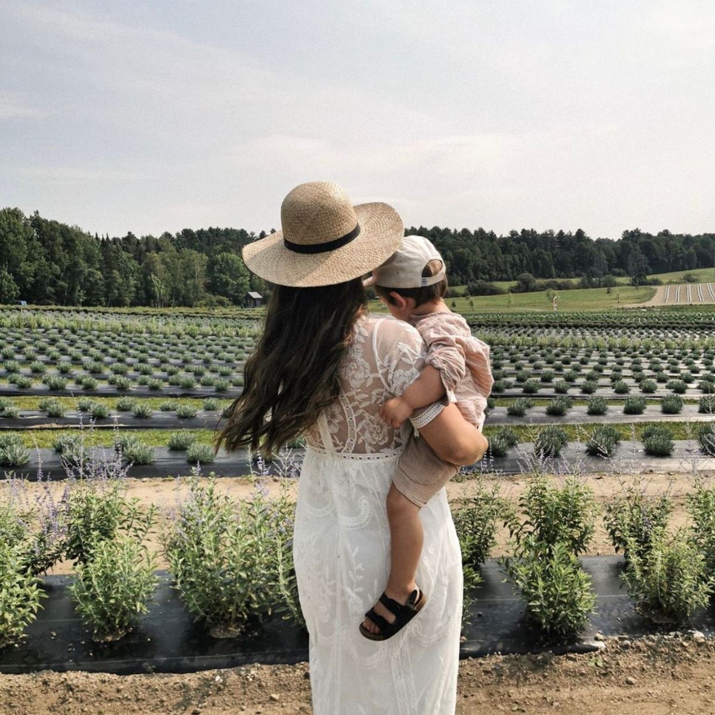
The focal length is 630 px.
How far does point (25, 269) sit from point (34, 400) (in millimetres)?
65846

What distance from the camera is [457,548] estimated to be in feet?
6.57

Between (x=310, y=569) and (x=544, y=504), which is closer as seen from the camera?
(x=310, y=569)

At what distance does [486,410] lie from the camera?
1371 centimetres

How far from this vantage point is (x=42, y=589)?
14.1ft

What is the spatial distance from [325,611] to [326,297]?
0.96 meters

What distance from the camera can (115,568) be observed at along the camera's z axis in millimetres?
3914

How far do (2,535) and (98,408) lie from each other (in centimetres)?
818

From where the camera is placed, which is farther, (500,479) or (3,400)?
(3,400)

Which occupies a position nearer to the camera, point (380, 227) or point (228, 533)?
point (380, 227)

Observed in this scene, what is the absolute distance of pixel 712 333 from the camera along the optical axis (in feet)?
121

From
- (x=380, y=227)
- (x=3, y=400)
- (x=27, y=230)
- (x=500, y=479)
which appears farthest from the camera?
(x=27, y=230)

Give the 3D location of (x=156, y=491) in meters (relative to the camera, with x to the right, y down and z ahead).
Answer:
(-2.62, 1.74, 8.20)

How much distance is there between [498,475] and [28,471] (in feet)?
21.3

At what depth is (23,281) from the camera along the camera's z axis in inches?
2842

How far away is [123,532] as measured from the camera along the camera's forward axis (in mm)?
6473

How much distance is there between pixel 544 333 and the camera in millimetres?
38219

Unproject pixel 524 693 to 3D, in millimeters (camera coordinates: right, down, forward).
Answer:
(960, 1933, 3611)

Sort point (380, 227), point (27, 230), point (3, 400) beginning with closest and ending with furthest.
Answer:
point (380, 227), point (3, 400), point (27, 230)

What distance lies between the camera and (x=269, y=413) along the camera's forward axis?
2039 millimetres

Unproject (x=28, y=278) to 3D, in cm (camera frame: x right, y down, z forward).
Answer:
(-3774, -907, 7219)

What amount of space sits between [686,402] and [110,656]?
14.6 meters

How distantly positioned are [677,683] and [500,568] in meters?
1.56
